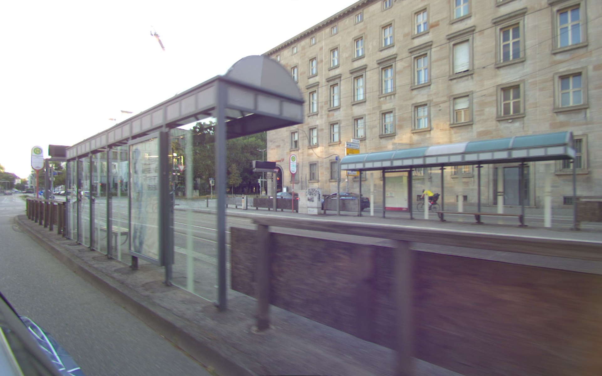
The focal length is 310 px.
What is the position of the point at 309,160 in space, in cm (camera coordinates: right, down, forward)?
(161, -308, 3803)

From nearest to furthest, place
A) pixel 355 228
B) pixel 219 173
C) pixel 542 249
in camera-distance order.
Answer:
pixel 219 173, pixel 542 249, pixel 355 228

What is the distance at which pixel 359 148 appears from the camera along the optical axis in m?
30.9

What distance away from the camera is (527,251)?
763 centimetres

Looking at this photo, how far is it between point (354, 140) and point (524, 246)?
23163mm

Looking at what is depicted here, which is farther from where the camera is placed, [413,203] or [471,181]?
[471,181]

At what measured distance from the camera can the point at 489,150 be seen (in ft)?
33.7

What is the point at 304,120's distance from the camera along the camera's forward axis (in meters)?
4.36

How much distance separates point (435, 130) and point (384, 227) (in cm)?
1819

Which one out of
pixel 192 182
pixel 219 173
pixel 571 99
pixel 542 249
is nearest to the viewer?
pixel 219 173

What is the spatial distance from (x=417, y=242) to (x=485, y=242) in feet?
5.86

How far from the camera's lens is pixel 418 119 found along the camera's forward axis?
2831 cm

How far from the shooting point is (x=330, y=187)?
3553 cm

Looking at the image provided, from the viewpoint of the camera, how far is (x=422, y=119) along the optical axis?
2787cm

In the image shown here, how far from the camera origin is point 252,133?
5.17 metres

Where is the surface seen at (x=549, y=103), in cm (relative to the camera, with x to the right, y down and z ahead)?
(1703, -546, 2107)

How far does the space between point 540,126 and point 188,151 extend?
1000 inches

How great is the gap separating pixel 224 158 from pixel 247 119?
6.71 feet

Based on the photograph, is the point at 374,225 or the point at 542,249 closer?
the point at 542,249

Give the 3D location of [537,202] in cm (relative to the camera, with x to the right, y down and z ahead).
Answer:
(1662, 102, 2154)

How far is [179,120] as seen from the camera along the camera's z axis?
422 cm

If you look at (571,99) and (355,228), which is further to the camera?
(571,99)

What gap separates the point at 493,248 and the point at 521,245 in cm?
74
